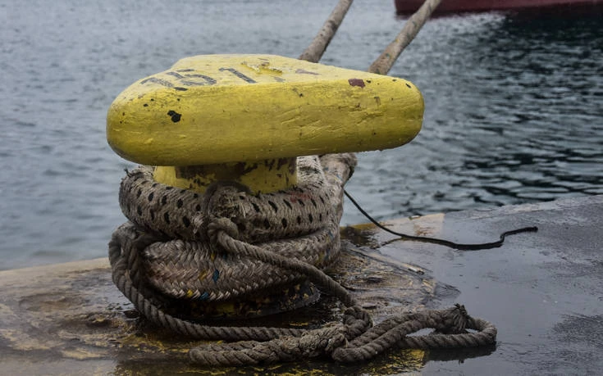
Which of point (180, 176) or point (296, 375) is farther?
point (180, 176)

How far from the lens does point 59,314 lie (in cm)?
260

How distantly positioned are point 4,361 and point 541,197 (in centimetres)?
645

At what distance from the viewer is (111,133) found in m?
2.26

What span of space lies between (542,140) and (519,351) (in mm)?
8490

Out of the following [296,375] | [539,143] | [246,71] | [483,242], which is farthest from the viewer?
[539,143]

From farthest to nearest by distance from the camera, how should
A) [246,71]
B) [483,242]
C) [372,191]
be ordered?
[372,191], [483,242], [246,71]

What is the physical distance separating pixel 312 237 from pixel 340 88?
0.53m

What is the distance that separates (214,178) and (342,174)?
1.12m

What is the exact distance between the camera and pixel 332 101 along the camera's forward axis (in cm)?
236

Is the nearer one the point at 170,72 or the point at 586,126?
the point at 170,72

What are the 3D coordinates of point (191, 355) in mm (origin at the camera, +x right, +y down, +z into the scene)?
(-288, 440, 2197)

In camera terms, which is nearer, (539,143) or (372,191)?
(372,191)

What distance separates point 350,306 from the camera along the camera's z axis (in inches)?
97.2

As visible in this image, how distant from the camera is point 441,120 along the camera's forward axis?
12.0 meters

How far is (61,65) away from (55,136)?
8382 mm

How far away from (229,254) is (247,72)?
55cm

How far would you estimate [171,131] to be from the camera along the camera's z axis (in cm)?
223

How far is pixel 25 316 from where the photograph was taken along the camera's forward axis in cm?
257

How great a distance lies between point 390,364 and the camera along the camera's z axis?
7.22ft

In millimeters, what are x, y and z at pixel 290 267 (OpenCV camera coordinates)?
(-33, 227, 2391)

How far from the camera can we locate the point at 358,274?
2.99m

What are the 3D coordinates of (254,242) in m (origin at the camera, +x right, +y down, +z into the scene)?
(-0.14, 0.16, 2.51)
